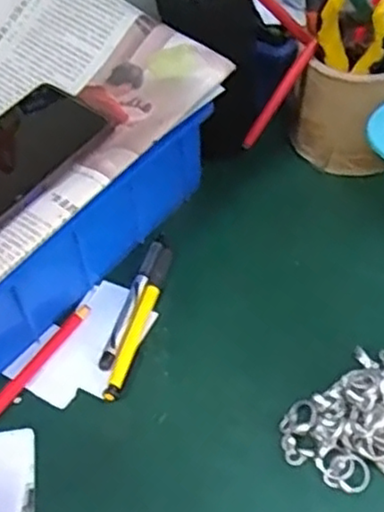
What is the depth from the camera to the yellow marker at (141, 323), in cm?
46.0
